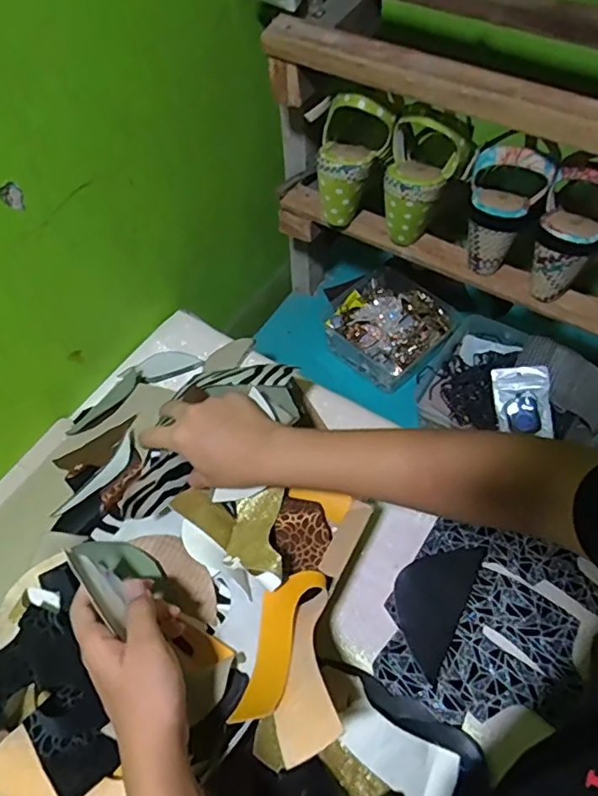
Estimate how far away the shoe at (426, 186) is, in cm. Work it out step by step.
Edges: (456, 124), (388, 235)
Actual size parallel to the image plane ≈ 14.3 cm
Size in the image = √((456 - 388)² + (235 - 124)²) = 130 px
Focal length ≈ 560 px
Distance from the camera = focal length · actual size / size in the image = 560 · 14.3 / 130 = 61.6 cm
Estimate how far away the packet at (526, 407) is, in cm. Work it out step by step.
Edges: (523, 366), (523, 433)
Actual size parallel to the image plane ≈ 9.0 cm
Size in the image = 433 - 366 = 67 px
Distance from the camera = focal length · actual size / size in the image = 560 · 9.0 / 67 = 75.2 cm
